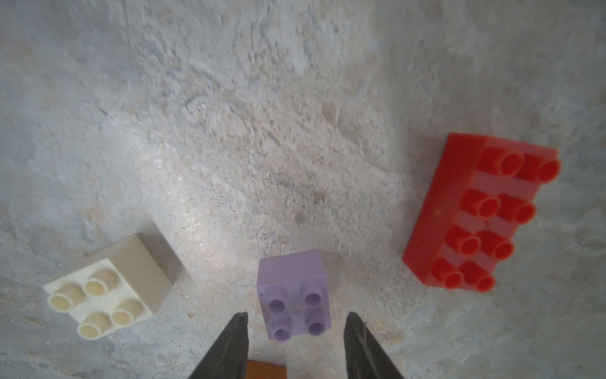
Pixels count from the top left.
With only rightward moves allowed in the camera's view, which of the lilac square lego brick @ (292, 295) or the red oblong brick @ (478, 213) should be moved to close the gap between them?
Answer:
the lilac square lego brick
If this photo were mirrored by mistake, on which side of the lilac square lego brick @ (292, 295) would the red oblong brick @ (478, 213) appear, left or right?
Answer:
left
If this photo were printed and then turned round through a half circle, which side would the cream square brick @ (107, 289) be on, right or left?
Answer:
right
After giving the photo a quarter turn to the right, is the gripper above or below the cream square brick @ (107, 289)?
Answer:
below
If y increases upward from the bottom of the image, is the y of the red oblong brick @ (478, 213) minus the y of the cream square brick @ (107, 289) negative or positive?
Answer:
positive
